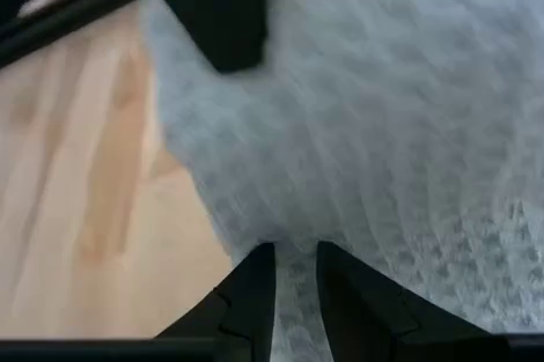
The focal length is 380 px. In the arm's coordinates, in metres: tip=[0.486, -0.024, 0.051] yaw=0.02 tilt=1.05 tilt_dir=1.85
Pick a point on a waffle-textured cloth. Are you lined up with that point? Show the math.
Waffle-textured cloth: pixel (316, 143)
Going straight down, the gripper lands at: (302, 263)
Error right in the picture ≈ 0.014 m
Error up in the picture ≈ 0.018 m
Picture right, in the arm's axes = (cos(yaw), sin(yaw)) = (cos(0.02), sin(0.02)) = (1.000, 0.020)
Picture up, in the arm's axes = (-sin(yaw), cos(yaw)) = (-0.020, 1.000)
Move = error right × picture right + error up × picture up = 0.014 × (1.000, 0.020) + 0.018 × (-0.020, 1.000) = (0.014, 0.018) m
Goal = tip + move = (0.486, -0.024) + (0.014, 0.018) = (0.500, -0.006) m
Distance to move = √(0.014² + 0.018²) = 0.023 m
Lined up (within 0.02 m)? 0.023 ≥ 0.02, so no
